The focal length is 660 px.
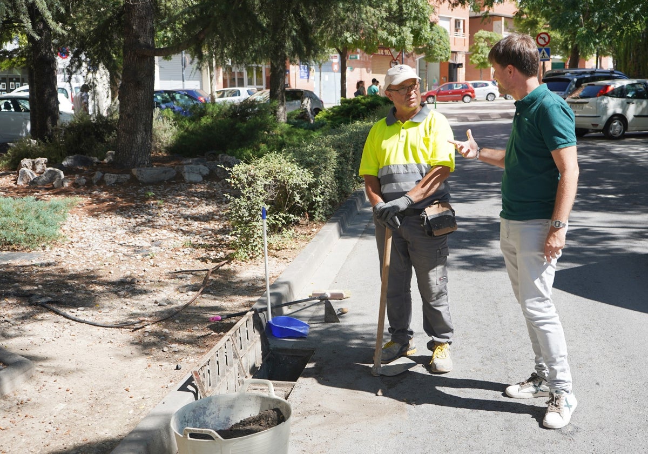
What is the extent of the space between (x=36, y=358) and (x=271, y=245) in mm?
3290

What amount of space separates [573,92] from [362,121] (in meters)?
6.89

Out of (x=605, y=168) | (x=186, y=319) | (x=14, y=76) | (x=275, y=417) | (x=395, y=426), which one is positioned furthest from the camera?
(x=14, y=76)

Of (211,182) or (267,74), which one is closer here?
(211,182)

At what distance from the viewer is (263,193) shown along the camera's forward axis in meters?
7.56

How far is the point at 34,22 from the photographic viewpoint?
14.5 m

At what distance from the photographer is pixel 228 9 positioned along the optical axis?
34.2 ft

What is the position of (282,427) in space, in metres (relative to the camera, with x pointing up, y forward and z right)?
(-0.86, 2.84, -0.18)

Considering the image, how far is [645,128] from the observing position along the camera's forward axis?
18.4 m

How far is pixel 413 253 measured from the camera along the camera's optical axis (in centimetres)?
427

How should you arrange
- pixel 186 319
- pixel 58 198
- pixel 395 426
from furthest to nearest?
pixel 58 198 > pixel 186 319 > pixel 395 426

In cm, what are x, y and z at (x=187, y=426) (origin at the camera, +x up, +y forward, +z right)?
(-93, 309, -63)

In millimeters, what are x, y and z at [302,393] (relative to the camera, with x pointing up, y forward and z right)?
(-1044, 4180, -134)

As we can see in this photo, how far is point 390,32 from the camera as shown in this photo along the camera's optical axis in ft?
119

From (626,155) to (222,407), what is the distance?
14.1 m

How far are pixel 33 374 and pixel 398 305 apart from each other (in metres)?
2.42

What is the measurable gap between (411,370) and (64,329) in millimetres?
2705

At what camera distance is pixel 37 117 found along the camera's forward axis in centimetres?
1593

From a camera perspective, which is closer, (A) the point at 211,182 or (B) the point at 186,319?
(B) the point at 186,319

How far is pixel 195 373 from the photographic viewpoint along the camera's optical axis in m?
3.69

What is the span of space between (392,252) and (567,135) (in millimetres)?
1421

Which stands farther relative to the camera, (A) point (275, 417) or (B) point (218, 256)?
(B) point (218, 256)

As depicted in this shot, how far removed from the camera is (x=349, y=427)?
12.2ft
